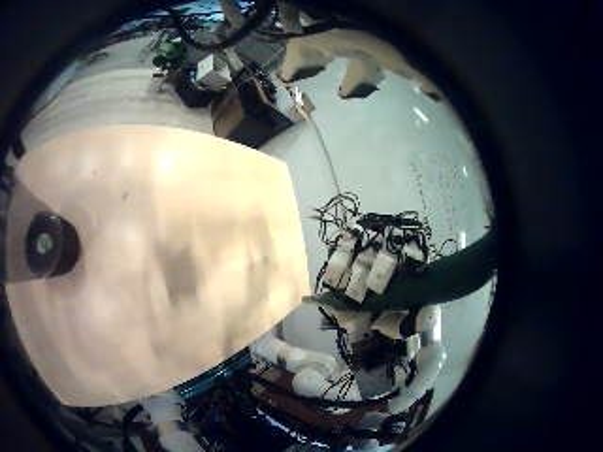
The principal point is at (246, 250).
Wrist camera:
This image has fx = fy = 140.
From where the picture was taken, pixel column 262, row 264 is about 0.513 m away.
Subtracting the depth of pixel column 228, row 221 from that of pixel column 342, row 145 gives 0.322 m.
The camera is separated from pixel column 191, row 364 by 0.311 m.
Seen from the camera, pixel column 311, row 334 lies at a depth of 1.234 m.
